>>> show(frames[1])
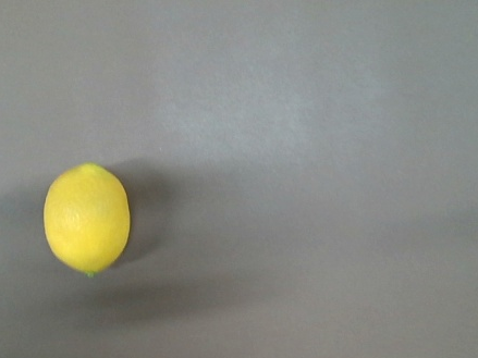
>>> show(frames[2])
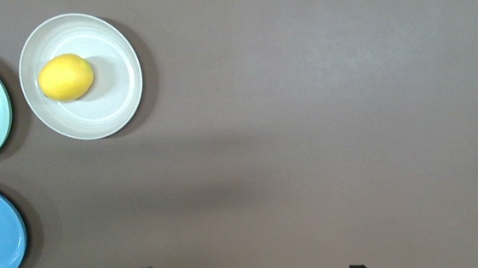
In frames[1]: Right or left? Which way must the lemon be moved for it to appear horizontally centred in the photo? right
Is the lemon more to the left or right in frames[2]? left
